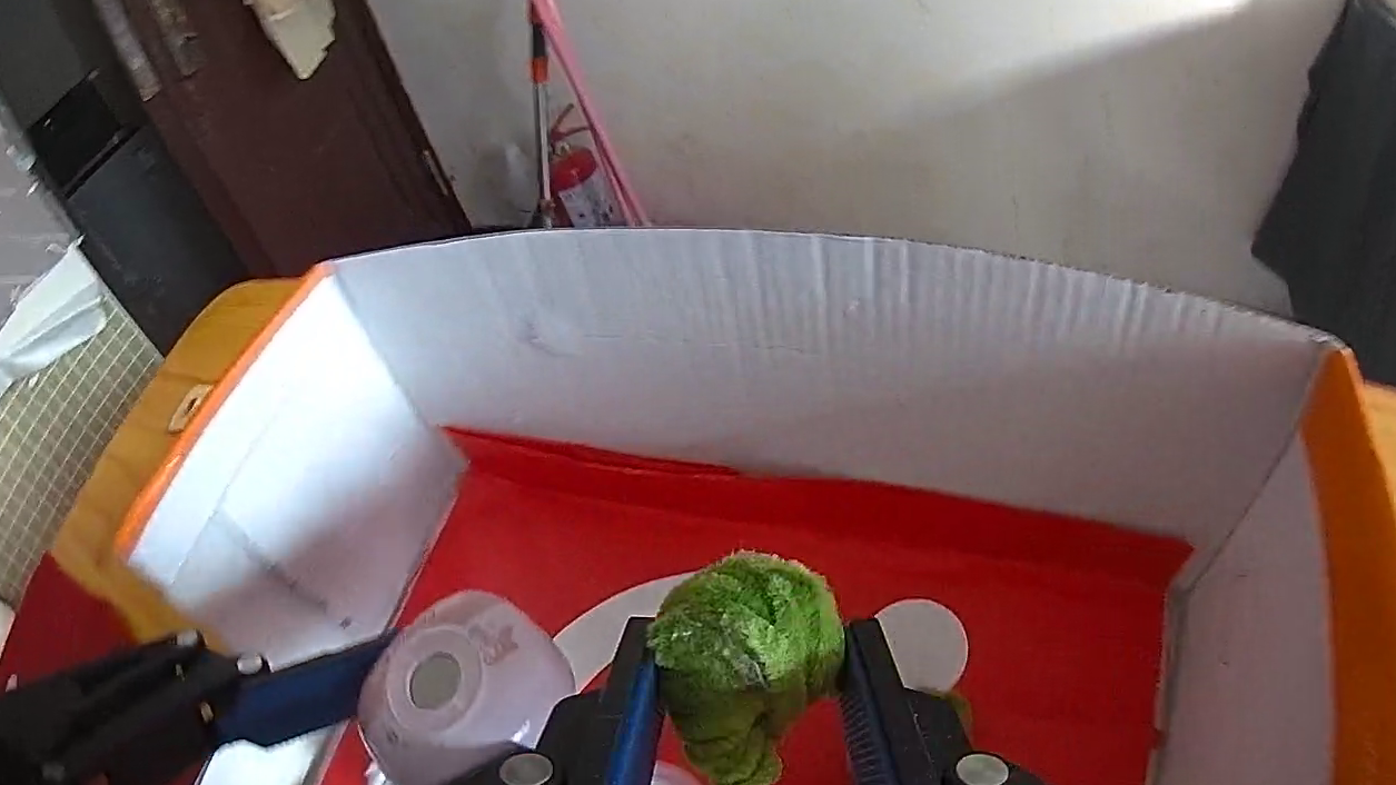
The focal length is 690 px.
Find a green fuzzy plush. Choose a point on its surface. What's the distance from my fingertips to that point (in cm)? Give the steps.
Where the fingertips would meet: at (744, 675), depth ≈ 12.9 cm
Green fuzzy plush: at (749, 657), depth ≈ 10.4 cm
Forward = object depth - fingertip depth = 10.4 - 12.9 = -2.5 cm
Right of the fingertips ≈ 0.1 cm
Down from the fingertips ≈ -1.0 cm
Distance = sqrt(forward^2 + right^2 + down^2) = sqrt((-2.5)^2 + 0.1^2 + (-1.0)^2) = 2.7 cm
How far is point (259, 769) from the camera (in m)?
0.188
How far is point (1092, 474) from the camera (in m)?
0.158
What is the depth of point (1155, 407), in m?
0.133
